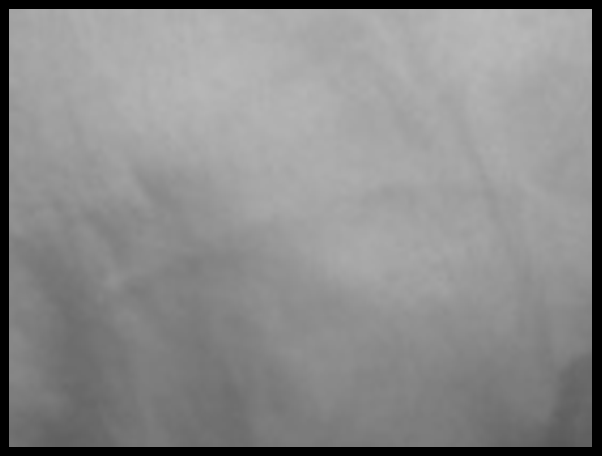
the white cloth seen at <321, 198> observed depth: 8.2 centimetres
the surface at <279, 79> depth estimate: 8.1 centimetres
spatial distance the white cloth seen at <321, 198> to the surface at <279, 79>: 1.1 centimetres
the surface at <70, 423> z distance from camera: 8.8 centimetres
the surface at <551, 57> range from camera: 8.8 centimetres
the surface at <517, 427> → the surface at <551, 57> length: 3.5 centimetres
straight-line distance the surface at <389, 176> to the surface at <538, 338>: 2.2 centimetres
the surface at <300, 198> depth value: 8.1 centimetres
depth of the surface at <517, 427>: 9.1 centimetres
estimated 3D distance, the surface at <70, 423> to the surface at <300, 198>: 3.2 centimetres
